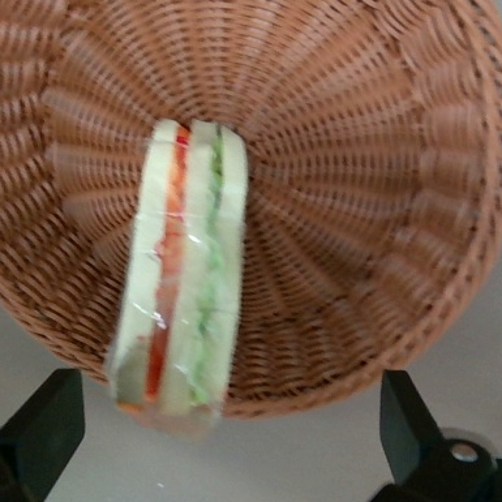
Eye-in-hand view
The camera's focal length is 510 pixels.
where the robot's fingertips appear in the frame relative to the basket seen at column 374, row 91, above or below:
Below
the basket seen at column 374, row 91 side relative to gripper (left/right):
Right
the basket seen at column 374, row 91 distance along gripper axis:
0.122 m
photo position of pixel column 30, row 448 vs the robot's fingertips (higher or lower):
Lower
